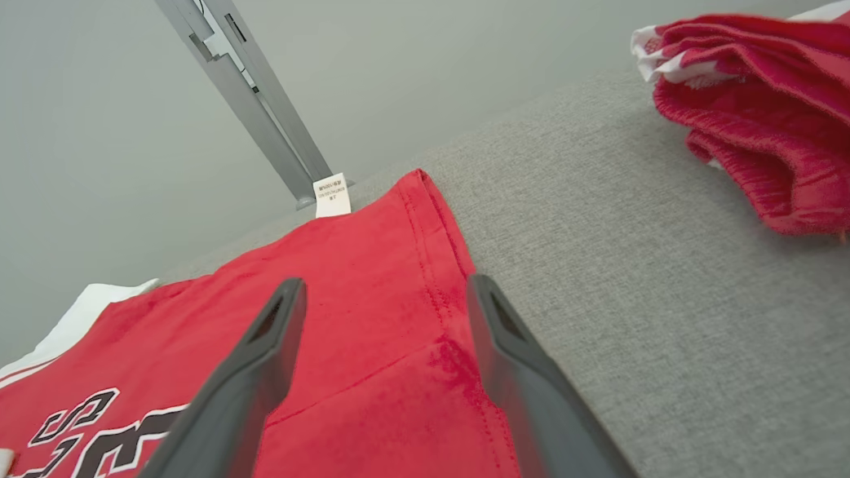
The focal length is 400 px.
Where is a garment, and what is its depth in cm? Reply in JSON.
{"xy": [775, 85], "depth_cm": 12.4}
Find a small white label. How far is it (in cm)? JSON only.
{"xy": [329, 187], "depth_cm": 29.3}
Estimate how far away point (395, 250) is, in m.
0.23
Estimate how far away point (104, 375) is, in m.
0.26
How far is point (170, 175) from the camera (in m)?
0.62
